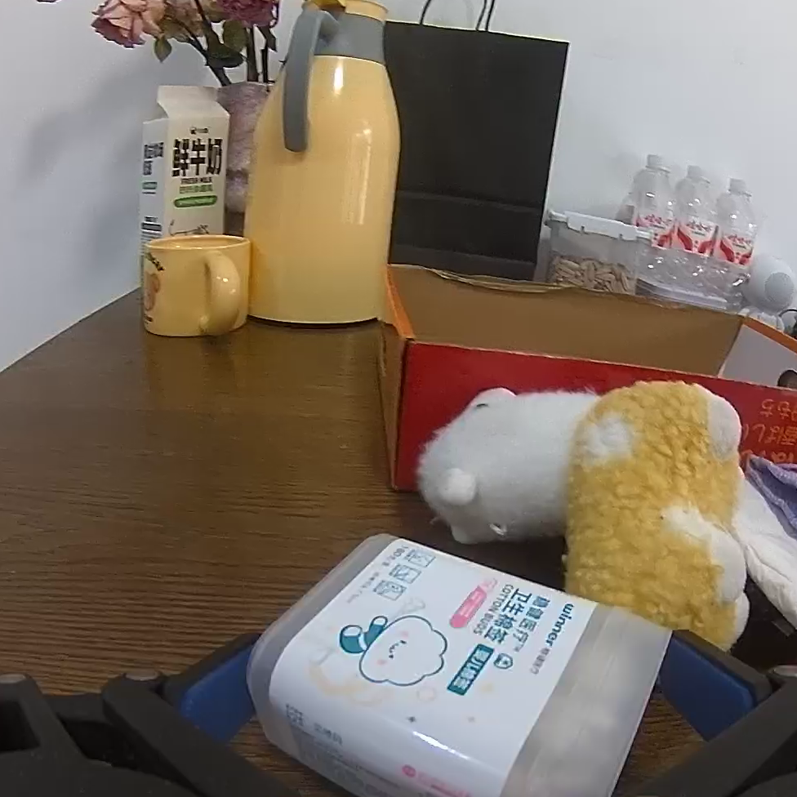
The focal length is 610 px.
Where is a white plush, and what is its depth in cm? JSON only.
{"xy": [494, 474], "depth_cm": 21.4}
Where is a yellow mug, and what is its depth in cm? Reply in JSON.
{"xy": [194, 278], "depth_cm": 43.4}
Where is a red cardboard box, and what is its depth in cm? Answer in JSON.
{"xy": [684, 340], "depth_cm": 51.1}
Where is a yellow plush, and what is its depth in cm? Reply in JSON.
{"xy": [652, 462], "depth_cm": 17.9}
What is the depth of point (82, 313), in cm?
71.4
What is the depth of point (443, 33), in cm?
53.2
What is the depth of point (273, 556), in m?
0.229
